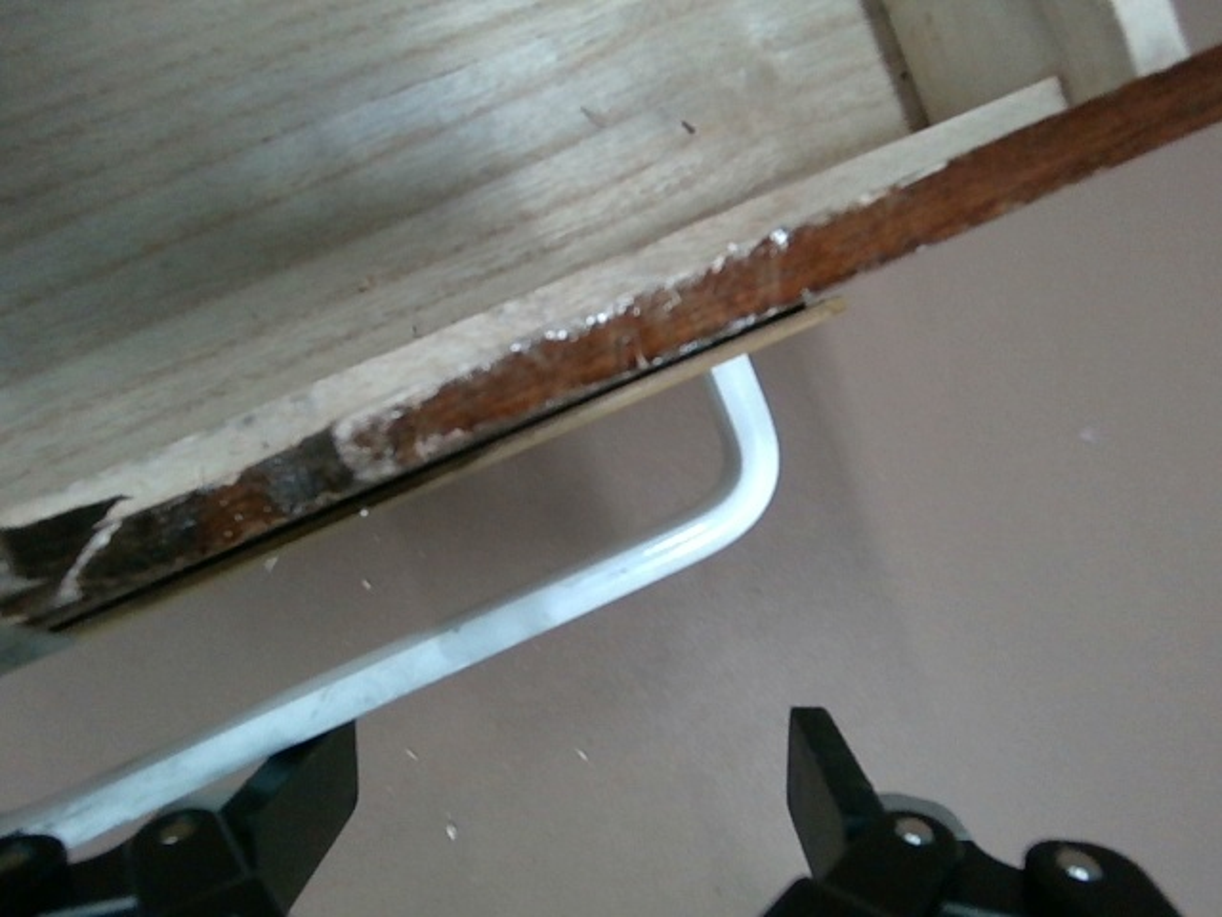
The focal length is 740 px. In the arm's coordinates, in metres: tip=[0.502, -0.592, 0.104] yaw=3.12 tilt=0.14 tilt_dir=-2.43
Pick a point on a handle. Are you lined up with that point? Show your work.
Handle: pixel (736, 514)
Spot straight below the gripper: (558, 636)
Gap right in the image ≈ 0.032 m
Gap up in the image ≈ 0.052 m
Image right, in the arm's axes = (cos(yaw), sin(yaw)) = (cos(3.12), sin(3.12)) = (-1.000, 0.022)
Image up, in the arm's axes = (-sin(yaw), cos(yaw)) = (-0.022, -1.000)
Move = gap right × image right + gap up × image up = 0.032 × (-1.000, 0.022) + 0.052 × (-0.022, -1.000) = (-0.033, -0.051) m
Goal = tip + move = (0.502, -0.592) + (-0.033, -0.051) = (0.469, -0.643) m
Distance to move = √((-0.033)² + (-0.051)²) = 0.061 m
Lined up (within 0.02 m)? 0.061 ≥ 0.02, so no
